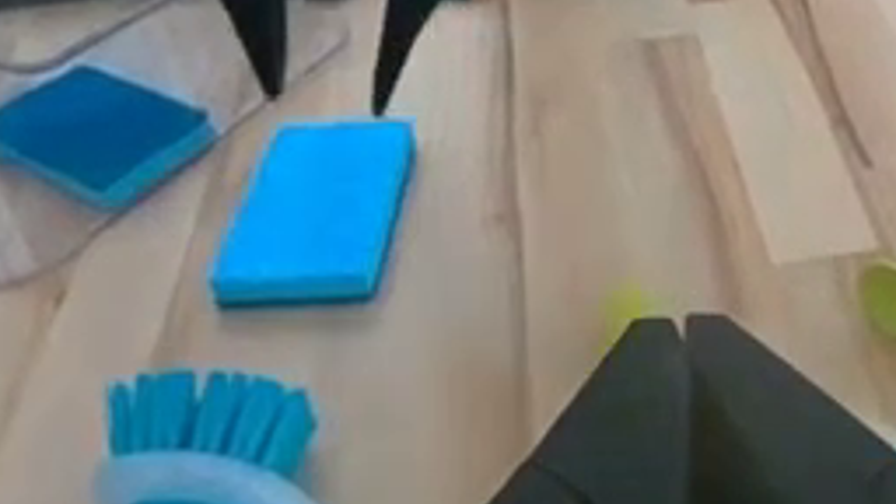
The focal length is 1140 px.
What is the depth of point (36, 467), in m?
0.38
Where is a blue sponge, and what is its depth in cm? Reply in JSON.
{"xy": [316, 222], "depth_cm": 45.0}
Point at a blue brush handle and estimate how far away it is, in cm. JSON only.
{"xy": [176, 495], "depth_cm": 33.4}
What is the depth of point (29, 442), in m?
0.39
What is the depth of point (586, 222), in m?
0.46
